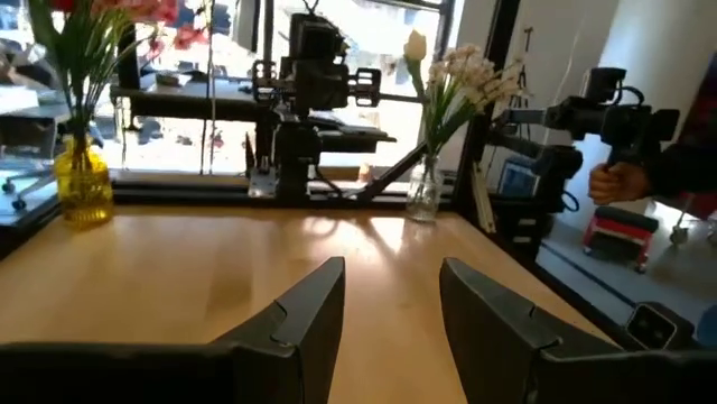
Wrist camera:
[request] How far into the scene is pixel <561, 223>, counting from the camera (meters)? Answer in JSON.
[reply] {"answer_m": 3.305}
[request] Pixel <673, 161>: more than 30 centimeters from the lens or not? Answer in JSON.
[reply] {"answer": true}
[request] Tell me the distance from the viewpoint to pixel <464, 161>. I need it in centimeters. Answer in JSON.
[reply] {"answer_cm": 75.8}
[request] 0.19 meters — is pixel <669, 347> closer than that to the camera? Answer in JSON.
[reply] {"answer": false}
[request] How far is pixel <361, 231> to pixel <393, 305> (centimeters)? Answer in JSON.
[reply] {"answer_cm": 20.7}
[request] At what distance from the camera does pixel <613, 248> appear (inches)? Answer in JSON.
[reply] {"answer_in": 109.1}
